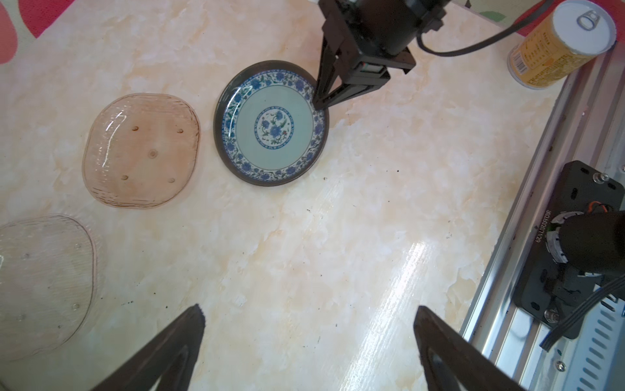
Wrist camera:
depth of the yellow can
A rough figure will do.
11 inches
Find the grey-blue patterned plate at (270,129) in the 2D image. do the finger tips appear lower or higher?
lower
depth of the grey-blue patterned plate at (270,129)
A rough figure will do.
12 inches
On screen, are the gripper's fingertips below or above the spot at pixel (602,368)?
above
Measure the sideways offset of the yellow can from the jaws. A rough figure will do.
12 inches right
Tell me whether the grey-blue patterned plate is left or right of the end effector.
left
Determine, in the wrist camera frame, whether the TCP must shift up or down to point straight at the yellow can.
up
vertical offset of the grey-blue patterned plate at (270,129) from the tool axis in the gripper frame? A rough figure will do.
1 inch up
